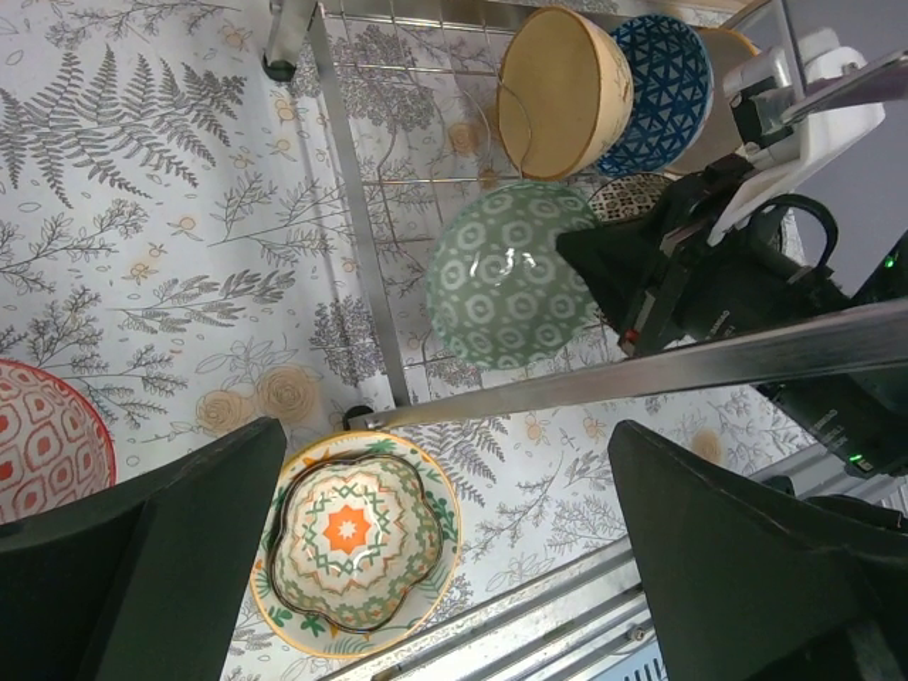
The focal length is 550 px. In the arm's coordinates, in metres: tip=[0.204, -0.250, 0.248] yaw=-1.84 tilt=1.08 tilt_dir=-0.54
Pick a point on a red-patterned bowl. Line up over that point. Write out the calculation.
Red-patterned bowl: pixel (58, 461)
Spot straight below the gripper: (286, 422)
Offset right in the image ≈ -0.121 m
Offset up in the image ≈ -0.022 m
Image right, in the arm's axes = (cos(yaw), sin(yaw)) = (cos(-1.84), sin(-1.84)) = (-0.266, -0.964)
Image up, in the arm's axes = (-sin(yaw), cos(yaw)) = (0.964, -0.266)
Move = offset right * image right + offset up * image up = -0.121 * (-0.266, -0.964) + (-0.022) * (0.964, -0.266) = (0.011, 0.122) m
New position = tip + move = (0.204, -0.250) + (0.011, 0.122) = (0.215, -0.128) m
Length of the move = sqrt(0.011^2 + 0.122^2) = 0.122 m
Lined up before the move (within 0.02 m)? 0.122 >= 0.02, so no
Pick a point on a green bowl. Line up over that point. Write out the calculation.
Green bowl: pixel (505, 301)
Spot straight below the gripper: (286, 422)
Offset right in the image ≈ 0.124 m
Offset up in the image ≈ 0.079 m
Image right, in the arm's axes = (cos(yaw), sin(yaw)) = (cos(-1.84), sin(-1.84)) = (-0.266, -0.964)
Image up, in the arm's axes = (-sin(yaw), cos(yaw)) = (0.964, -0.266)
Move = offset right * image right + offset up * image up = 0.124 * (-0.266, -0.964) + 0.079 * (0.964, -0.266) = (0.043, -0.141) m
New position = tip + move = (0.204, -0.250) + (0.043, -0.141) = (0.247, -0.391) m
Length of the move = sqrt(0.043^2 + (-0.141)^2) = 0.147 m
Lined up before the move (within 0.02 m)? 0.147 >= 0.02, so no
